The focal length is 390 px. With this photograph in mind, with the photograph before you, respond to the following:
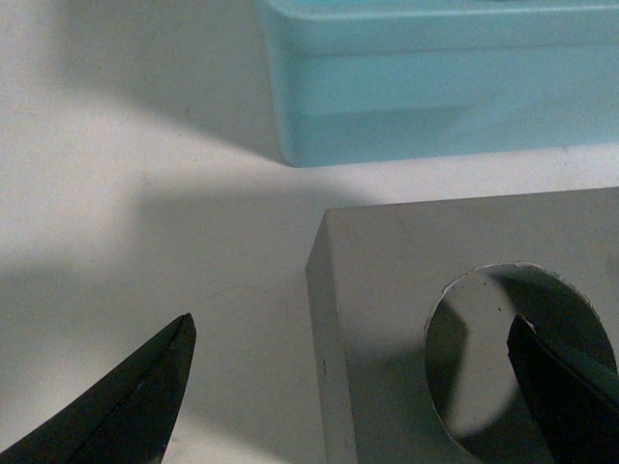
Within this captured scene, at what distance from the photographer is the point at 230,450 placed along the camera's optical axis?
0.509ft

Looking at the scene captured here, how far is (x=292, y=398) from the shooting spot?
0.534ft

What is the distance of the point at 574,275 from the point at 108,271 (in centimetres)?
17.5

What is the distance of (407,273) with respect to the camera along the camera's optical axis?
0.098 metres

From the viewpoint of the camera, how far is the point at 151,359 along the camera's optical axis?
80 millimetres

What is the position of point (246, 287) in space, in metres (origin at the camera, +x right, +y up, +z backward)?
(-0.028, -0.022, -0.174)

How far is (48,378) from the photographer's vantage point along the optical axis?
157 millimetres

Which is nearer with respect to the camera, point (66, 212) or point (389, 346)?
point (389, 346)

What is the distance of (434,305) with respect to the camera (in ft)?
0.317

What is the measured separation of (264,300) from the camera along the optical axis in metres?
0.174

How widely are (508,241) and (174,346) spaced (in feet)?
0.291

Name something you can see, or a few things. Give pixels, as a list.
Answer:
- blue box (435,96)

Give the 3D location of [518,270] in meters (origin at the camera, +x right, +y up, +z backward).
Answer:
(0.056, -0.009, -0.103)

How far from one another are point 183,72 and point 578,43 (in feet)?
0.572

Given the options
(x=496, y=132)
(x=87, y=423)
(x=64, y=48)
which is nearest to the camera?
(x=87, y=423)

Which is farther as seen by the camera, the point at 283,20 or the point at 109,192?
the point at 109,192

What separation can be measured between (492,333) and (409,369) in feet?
0.091

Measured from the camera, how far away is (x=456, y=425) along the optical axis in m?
0.094
